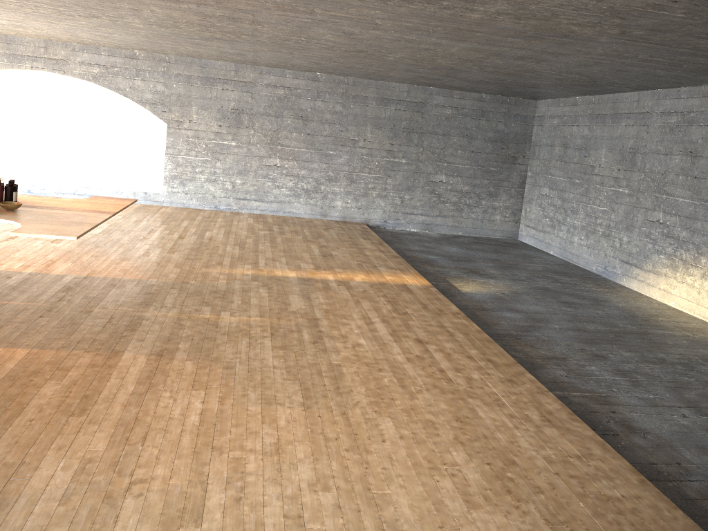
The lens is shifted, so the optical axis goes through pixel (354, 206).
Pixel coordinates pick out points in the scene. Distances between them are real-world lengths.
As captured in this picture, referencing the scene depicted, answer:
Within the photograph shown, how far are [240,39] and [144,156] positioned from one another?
4.06m

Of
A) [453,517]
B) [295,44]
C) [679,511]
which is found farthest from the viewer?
[295,44]

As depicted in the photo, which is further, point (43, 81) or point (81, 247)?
point (43, 81)

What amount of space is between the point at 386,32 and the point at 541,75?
2.78 metres

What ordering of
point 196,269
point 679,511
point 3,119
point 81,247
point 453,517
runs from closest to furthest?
point 453,517 → point 679,511 → point 196,269 → point 81,247 → point 3,119

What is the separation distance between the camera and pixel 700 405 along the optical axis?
4.24 metres

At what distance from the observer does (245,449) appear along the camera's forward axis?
2.87 metres

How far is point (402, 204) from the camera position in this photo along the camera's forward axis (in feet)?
36.2

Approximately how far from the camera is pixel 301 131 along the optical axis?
10569 millimetres

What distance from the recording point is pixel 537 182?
10885mm

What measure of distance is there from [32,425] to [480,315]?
4108 millimetres

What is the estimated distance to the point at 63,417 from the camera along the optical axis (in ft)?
9.82

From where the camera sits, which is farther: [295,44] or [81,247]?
[295,44]

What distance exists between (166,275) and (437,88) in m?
6.58

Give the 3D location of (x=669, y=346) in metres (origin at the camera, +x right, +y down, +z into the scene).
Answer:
(2.89, 1.28, 5.59)

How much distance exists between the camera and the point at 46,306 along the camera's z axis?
459 centimetres

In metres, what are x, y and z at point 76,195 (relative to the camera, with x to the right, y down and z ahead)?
(-4.61, -0.18, 10.13)

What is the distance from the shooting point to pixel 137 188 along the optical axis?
1058 cm

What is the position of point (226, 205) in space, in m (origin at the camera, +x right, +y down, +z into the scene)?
(-2.20, -0.01, 10.53)

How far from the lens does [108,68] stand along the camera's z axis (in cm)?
995

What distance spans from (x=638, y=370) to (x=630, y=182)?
403 cm

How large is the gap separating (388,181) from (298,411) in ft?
25.6

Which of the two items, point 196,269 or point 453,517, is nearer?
point 453,517
